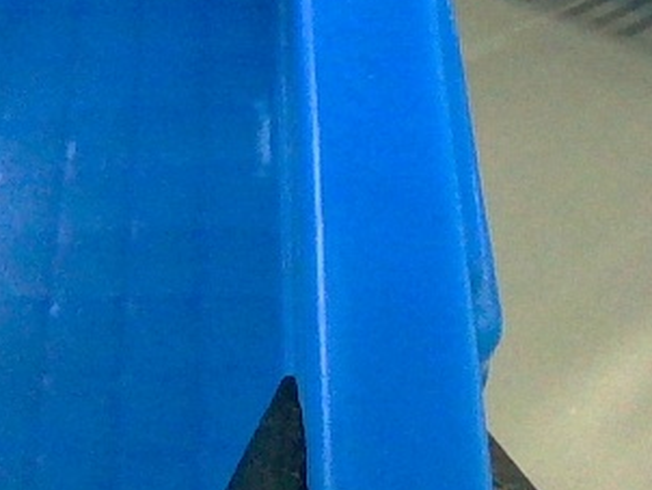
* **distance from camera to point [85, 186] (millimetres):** 257
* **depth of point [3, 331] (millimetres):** 240
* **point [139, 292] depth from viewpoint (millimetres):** 244
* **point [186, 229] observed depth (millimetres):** 251
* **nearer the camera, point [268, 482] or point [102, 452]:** point [268, 482]
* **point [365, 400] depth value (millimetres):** 79
